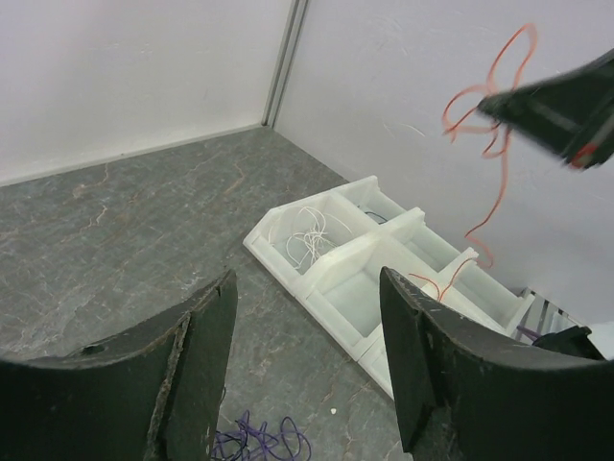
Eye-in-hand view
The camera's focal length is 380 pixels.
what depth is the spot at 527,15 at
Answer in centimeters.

61.3 centimeters.

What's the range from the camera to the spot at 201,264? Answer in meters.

0.551 meters.

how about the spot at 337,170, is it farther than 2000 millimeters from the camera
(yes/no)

No.

